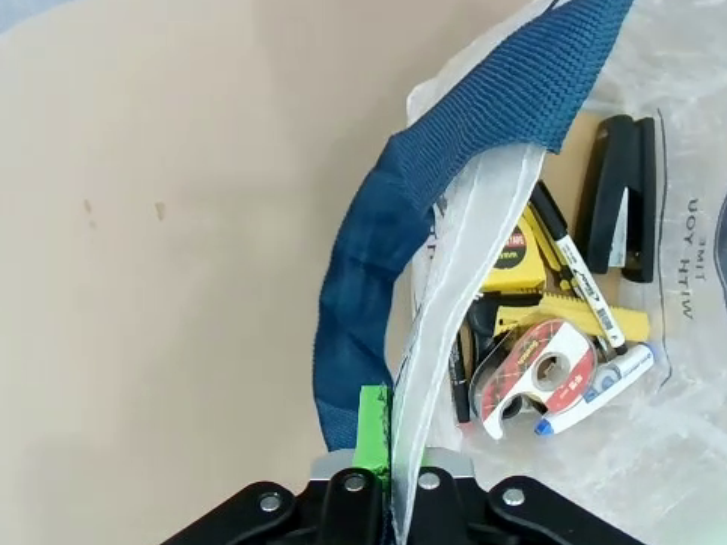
<question>Give me the depth of the black stapler seen at x=622, y=197. In m, please. Answer in JSON.</question>
<answer>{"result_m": 0.350}</answer>
<question>Where in the image can you see the tape dispenser? Answer in JSON.</question>
<answer>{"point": [541, 369]}</answer>
<question>Under 0.2 metres from the camera, the spot at x=29, y=538? Answer in JSON.</question>
<answer>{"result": false}</answer>
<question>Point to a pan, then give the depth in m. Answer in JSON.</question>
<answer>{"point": null, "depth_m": null}</answer>
<question>Give me the direct distance from the spot at x=386, y=131 to the spot at x=334, y=187. In m, please. Answer in JSON.</question>
<answer>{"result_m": 0.053}</answer>
